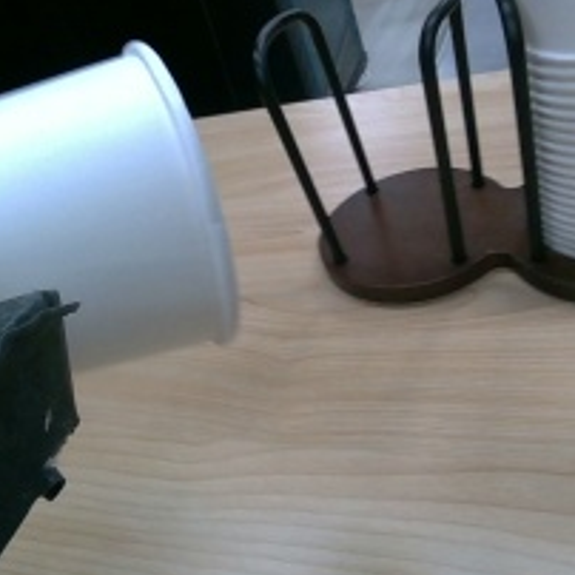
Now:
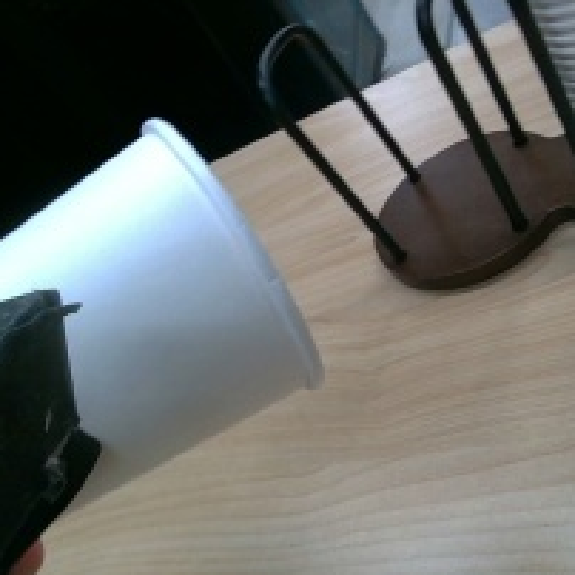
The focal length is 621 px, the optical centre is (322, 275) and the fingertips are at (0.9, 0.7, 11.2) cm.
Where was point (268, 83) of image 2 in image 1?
[263, 58]
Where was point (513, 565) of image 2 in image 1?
[378, 567]
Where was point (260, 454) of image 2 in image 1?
[156, 414]
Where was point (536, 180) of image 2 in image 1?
[484, 222]
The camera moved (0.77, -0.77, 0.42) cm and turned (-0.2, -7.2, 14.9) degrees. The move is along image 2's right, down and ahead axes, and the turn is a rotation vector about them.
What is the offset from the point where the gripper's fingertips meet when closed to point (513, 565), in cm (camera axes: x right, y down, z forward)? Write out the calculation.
In image 1: (378, 567)
Lens distortion: small
Corrected for the turn = (378, 567) rotated by (0.2, 7.2, -14.9) degrees = (533, 537)
Disparity in y = 537 - 565 = -28 px
Pixels from centre = 537 - 275 = 262 px
Depth = (focal length · move down - pixels from centre · move ahead) / disparity = (621 · (-0.77) - 262 · 0.42) / (-28) = (-478.17 - 110.04) / (-28) = -588.21 / (-28) = 21.0 cm
Right of the camera = (x - centre x) · depth / focal length = (513 - 322) · 21.0 / 621 = 6.5 cm
Down from the camera = (y - centre y) · depth / focal length = (565 - 275) · 21.0 / 621 = 9.8 cm
From the fingertips = (right, down, depth) - fingertips = (6.5, 9.8, 21.0) - (0.9, 0.7, 11.2) = (5.6, 9.1, 9.8) cm
Between the fingers? no
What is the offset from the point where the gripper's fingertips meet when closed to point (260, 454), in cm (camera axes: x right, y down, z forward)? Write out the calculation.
In image 1: (156, 414)
Lens distortion: small
Corrected for the turn = (156, 414) rotated by (0.2, 7.2, -14.9) degrees = (276, 436)
Disparity in y = 436 - 454 = -18 px
Pixels from centre = 436 - 275 = 161 px
Depth = (focal length · move down - pixels from centre · move ahead) / disparity = (621 · (-0.77) - 161 · 0.42) / (-18) = (-478.17 - 67.62) / (-18) = -545.79 / (-18) = 30.3 cm
Right of the camera = (x - centre x) · depth / focal length = (260 - 322) · 30.3 / 621 = -3.0 cm
Down from the camera = (y - centre y) · depth / focal length = (454 - 275) · 30.3 / 621 = 8.7 cm
From the fingertips = (right, down, depth) - fingertips = (-3.0, 8.7, 30.3) - (0.9, 0.7, 11.2) = (-3.9, 8.0, 19.1) cm
Between the fingers? no
